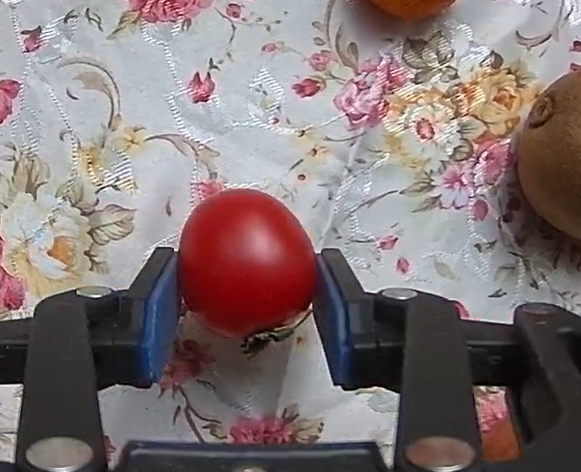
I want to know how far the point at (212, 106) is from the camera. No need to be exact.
About 8 in
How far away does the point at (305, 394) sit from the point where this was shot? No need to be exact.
About 8 in
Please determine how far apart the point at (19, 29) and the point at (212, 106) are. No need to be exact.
About 3 in
